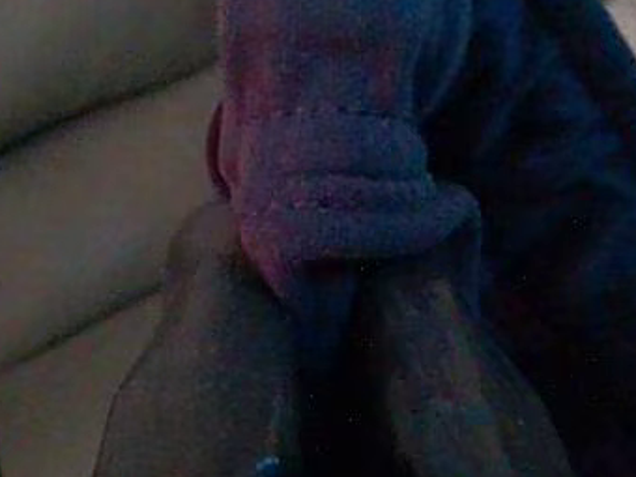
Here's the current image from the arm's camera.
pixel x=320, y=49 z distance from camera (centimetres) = 7.2
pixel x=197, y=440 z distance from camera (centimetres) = 5.8
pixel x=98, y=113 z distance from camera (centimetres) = 90.9
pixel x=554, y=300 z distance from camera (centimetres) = 10.9
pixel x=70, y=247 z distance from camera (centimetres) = 86.5
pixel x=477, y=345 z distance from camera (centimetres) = 6.8
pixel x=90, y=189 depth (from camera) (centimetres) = 88.1
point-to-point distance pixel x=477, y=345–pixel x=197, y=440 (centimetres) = 2.6
